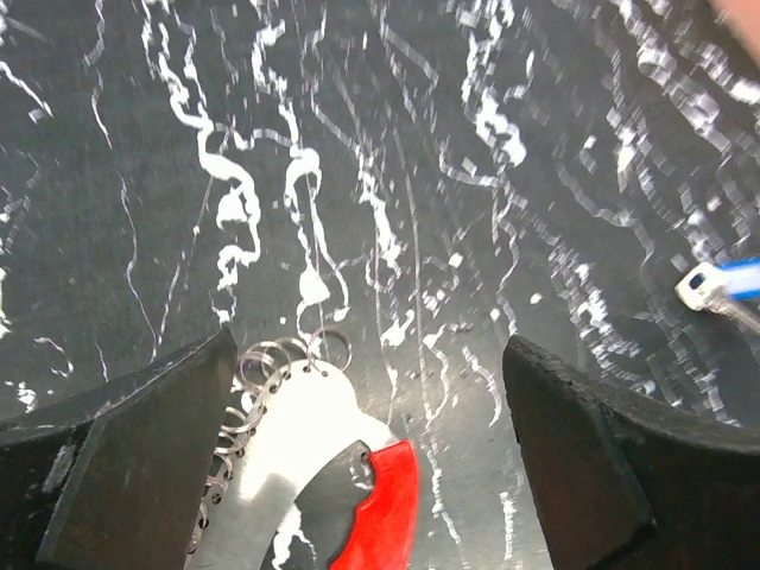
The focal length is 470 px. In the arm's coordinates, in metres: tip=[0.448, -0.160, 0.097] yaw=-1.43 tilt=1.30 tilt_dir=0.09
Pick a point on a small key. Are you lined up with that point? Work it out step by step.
Small key: at (701, 290)
Spot straight below the gripper: (339, 394)
Gap right in the image ≈ 0.211 m
Gap up in the image ≈ 0.067 m
Image right, in the arm's axes = (cos(yaw), sin(yaw)) = (cos(-1.43), sin(-1.43)) = (0.140, -0.990)
Image up, in the arm's axes = (-sin(yaw), cos(yaw)) = (0.990, 0.140)
Move = gap right × image right + gap up × image up = 0.211 × (0.140, -0.990) + 0.067 × (0.990, 0.140) = (0.096, -0.200) m
New position = tip + move = (0.448, -0.160) + (0.096, -0.200) = (0.544, -0.360) m
Distance to move = √(0.096² + (-0.200)²) = 0.222 m
Lined up (within 0.02 m)? 0.222 ≥ 0.02, so no
